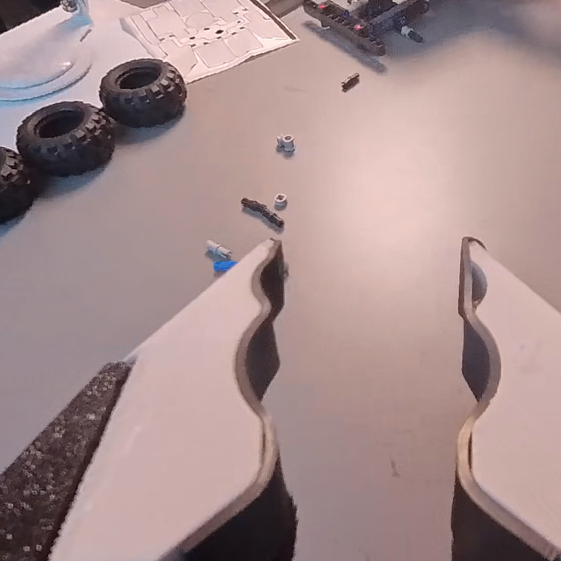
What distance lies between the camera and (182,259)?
0.309 meters

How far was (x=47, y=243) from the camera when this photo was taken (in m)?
0.338

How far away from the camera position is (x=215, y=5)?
1.609 feet

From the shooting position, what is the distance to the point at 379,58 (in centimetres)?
40.8

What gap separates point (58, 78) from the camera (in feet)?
1.457

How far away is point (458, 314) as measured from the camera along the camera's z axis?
0.248 m

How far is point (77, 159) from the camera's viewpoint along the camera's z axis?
14.28 inches

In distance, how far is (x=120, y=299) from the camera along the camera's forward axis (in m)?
0.299

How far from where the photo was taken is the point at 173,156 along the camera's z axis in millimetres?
372
